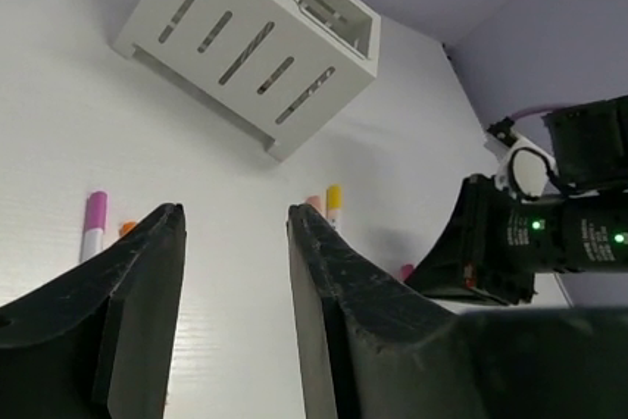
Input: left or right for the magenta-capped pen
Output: Left.
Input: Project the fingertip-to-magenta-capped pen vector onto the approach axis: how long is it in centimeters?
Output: 12.5 centimeters.
